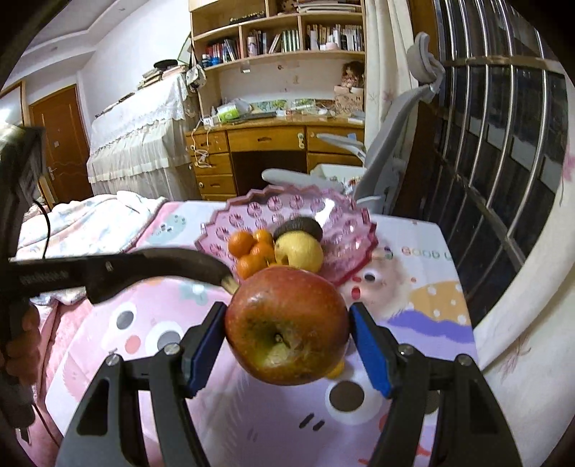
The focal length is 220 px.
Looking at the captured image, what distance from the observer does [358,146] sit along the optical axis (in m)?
0.951

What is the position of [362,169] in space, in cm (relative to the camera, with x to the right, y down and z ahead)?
(32.9, -35.2, 90.4)

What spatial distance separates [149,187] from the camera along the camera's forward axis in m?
1.479

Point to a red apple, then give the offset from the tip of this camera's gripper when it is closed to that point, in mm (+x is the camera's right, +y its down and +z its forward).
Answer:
[288,323], offset (-1, -2, -35)

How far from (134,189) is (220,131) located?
981mm

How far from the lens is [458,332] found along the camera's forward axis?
0.754 feet

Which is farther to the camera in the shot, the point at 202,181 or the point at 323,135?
the point at 202,181

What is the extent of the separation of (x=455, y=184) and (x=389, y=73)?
0.548 m

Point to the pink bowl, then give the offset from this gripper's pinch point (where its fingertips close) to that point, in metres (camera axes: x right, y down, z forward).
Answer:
(354, 219), offset (0.110, -0.083, 0.228)

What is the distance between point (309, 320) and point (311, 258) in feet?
0.653

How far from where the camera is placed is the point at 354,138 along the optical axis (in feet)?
3.413

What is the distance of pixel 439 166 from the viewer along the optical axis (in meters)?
0.663

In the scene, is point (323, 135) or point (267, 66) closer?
point (323, 135)

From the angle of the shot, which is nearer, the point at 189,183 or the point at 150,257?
the point at 150,257

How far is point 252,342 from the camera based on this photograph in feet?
0.315

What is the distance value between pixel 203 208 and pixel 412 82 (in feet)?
2.922

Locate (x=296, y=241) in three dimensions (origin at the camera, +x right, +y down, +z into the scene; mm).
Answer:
(10, -8, 298)

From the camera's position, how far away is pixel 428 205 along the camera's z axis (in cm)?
78.6

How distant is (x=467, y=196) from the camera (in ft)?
1.529

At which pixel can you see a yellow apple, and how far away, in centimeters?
(300, 252), 29.0 centimeters
